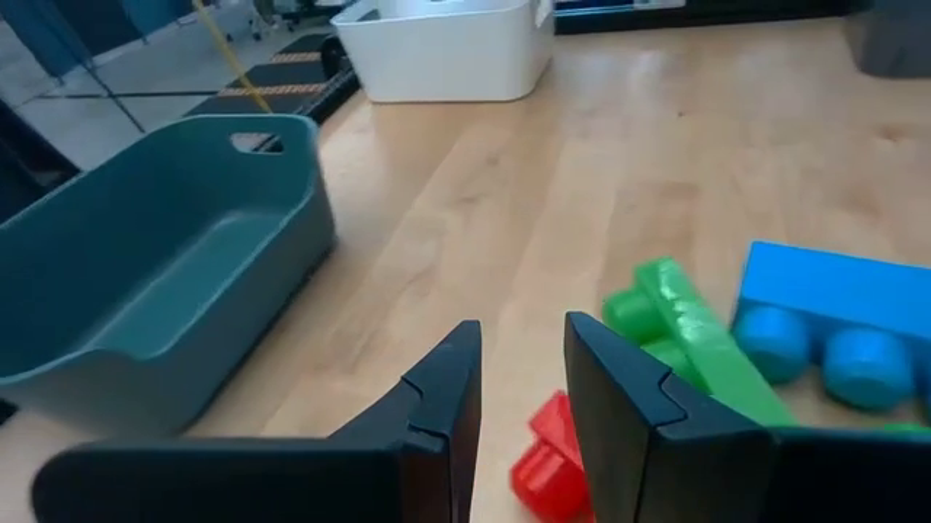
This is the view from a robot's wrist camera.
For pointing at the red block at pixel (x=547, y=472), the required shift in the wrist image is down.
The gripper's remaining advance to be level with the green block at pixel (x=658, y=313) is 8.4 cm.
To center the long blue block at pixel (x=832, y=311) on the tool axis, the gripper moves 13.1 cm right and 2.3 cm down.
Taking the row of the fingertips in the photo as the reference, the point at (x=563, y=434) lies below it.
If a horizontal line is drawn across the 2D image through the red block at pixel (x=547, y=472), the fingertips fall above it.
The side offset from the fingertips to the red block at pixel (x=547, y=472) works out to 1.7 cm right.
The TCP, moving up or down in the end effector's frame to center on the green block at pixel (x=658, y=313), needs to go 3.1 cm down.
